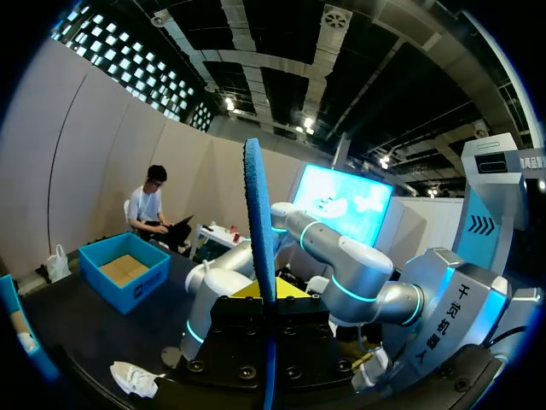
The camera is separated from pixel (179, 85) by 4.13 m.
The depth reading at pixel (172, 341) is 0.44 m.
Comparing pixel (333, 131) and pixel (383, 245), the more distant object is pixel (333, 131).
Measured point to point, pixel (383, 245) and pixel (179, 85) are 6.54 m apart.
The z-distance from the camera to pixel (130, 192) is 1.91 m.
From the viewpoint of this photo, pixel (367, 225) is 1.56 m away.
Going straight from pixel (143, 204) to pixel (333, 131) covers 6.04 m.
